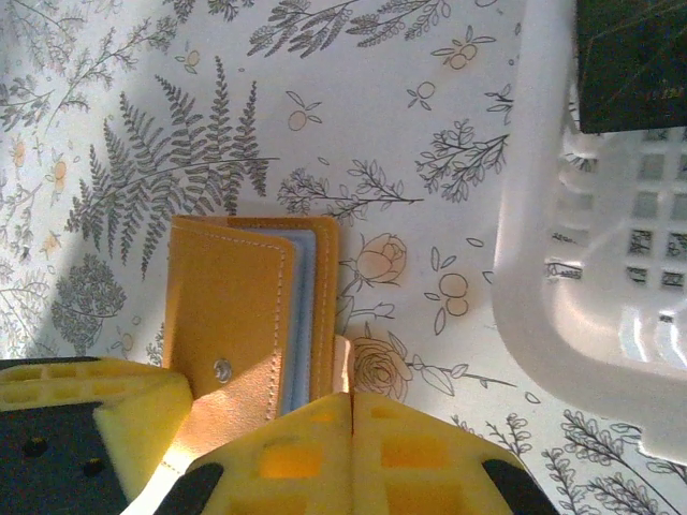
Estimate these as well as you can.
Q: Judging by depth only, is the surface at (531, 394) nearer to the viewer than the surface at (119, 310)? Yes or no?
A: yes
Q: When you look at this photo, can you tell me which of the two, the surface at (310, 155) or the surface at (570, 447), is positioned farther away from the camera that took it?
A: the surface at (310, 155)
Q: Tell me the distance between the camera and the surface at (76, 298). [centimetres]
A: 23.9 cm
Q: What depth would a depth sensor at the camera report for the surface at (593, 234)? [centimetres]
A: 11.1 cm
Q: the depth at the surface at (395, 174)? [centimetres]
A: 14.1 cm
